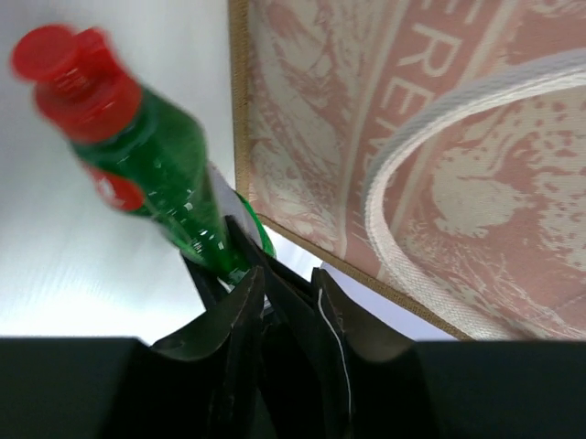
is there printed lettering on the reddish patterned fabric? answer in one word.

yes

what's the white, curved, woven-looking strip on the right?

a bag strap

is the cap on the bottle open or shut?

the cap looks shut.

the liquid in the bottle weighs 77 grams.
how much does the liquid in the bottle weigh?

77 grams

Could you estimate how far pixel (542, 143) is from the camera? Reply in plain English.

The estimated depth of pixel (542, 143) from the camera is 0.137 meters.

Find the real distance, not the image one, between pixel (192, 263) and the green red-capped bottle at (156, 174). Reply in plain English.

The 3D distance between pixel (192, 263) and the green red-capped bottle at (156, 174) comes to 0.061 meters.

